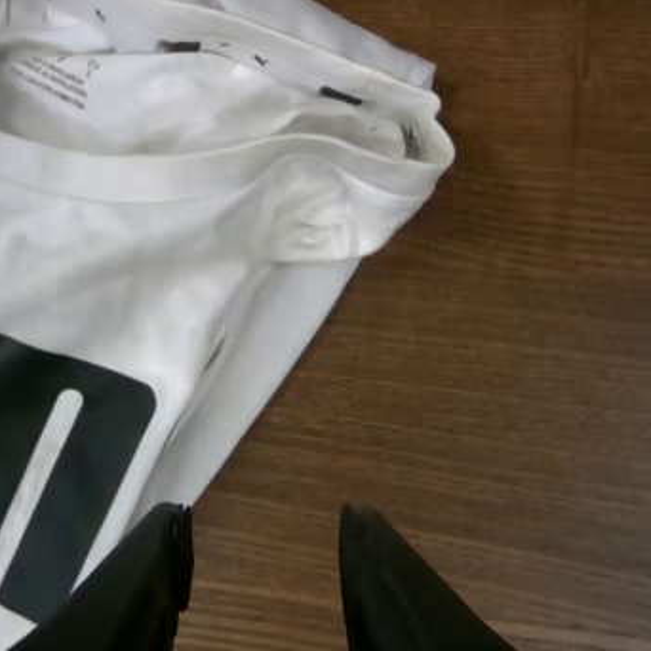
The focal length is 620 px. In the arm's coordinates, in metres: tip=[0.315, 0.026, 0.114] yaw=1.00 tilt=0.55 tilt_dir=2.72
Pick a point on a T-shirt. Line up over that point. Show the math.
T-shirt: pixel (61, 288)
Where the gripper would land: (298, 446)
Error right in the image: about -0.078 m
Error up in the image: about 0.053 m
Image right, in the arm's axes = (cos(yaw), sin(yaw)) = (cos(1.00), sin(1.00)) = (0.540, 0.841)
Image up, in the arm's axes = (-sin(yaw), cos(yaw)) = (-0.841, 0.540)
Move = error right * image right + error up * image up = -0.078 * (0.540, 0.841) + 0.053 * (-0.841, 0.540) = (-0.087, -0.037) m
New position = tip + move = (0.315, 0.026) + (-0.087, -0.037) = (0.228, -0.011) m
Length of the move = sqrt((-0.087)^2 + (-0.037)^2) = 0.095 m
Lined up before moving (within 0.02 m)? 0.095 >= 0.02, so no
